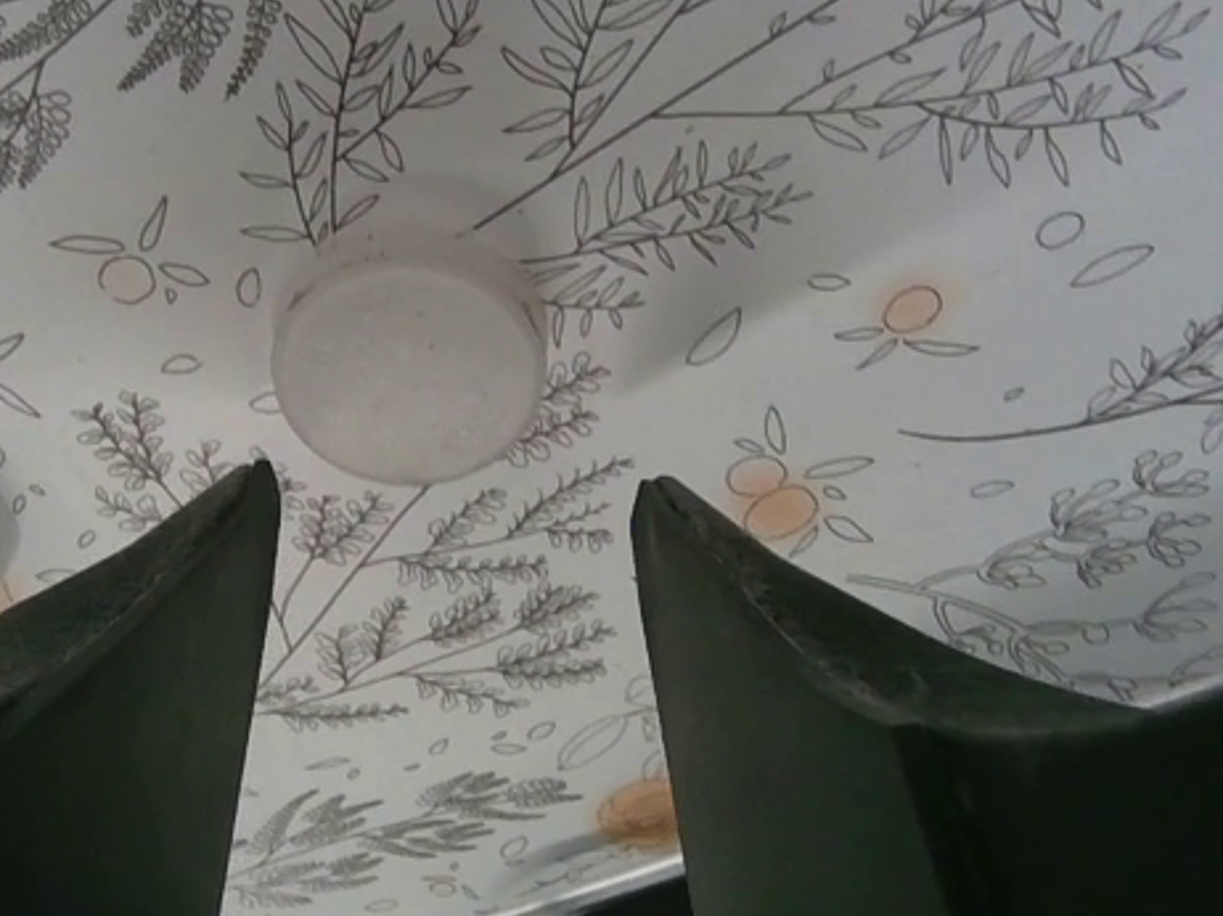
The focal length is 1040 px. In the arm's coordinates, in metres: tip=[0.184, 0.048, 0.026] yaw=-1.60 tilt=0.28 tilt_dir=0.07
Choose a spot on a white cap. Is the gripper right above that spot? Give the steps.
White cap: pixel (411, 348)
Going straight down, the gripper lands at: (457, 423)
Gap right in the picture ≈ -0.007 m
Gap up in the picture ≈ 0.013 m
Picture right, in the arm's axes = (cos(yaw), sin(yaw)) = (cos(-1.60), sin(-1.60)) = (-0.029, -1.000)
Picture up, in the arm's axes = (-sin(yaw), cos(yaw)) = (1.000, -0.029)
Move = gap right × picture right + gap up × picture up = -0.007 × (-0.029, -1.000) + 0.013 × (1.000, -0.029) = (0.013, 0.007) m
New position = tip + move = (0.184, 0.048) + (0.013, 0.007) = (0.197, 0.055) m
Length of the move = √(0.013² + 0.007²) = 0.015 m
Lined up (within 0.02 m)? 0.015 < 0.02, so yes
